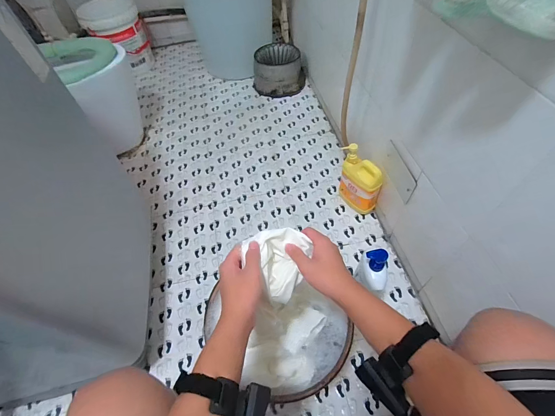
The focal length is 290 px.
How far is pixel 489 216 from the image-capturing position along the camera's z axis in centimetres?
59.5

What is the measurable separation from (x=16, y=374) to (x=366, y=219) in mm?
1150

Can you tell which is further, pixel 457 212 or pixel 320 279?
pixel 457 212

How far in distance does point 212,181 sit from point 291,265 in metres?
0.840

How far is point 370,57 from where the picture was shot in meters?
0.882

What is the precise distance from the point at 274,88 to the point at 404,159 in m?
0.966

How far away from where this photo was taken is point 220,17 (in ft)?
5.135

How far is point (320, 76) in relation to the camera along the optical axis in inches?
54.62

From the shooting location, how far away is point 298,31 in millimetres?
1602

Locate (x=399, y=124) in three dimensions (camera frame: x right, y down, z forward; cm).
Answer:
(34.1, -23.4, 81.1)

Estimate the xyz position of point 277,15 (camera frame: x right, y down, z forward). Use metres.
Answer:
(0.002, -1.236, 1.853)

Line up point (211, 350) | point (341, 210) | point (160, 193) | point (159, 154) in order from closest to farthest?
1. point (211, 350)
2. point (341, 210)
3. point (160, 193)
4. point (159, 154)

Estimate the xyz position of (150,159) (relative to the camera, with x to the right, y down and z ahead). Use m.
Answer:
(-0.602, -0.227, 1.365)

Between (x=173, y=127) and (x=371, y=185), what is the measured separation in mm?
1062

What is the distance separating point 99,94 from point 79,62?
5.31 inches

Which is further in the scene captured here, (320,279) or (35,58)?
(35,58)

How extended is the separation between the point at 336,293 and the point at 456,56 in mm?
505

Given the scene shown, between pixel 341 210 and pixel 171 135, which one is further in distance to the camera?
pixel 171 135

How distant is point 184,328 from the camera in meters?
0.888

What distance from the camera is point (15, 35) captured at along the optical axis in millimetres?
530

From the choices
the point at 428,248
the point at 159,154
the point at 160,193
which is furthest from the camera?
the point at 159,154

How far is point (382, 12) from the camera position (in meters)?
0.776

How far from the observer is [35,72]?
0.563 meters
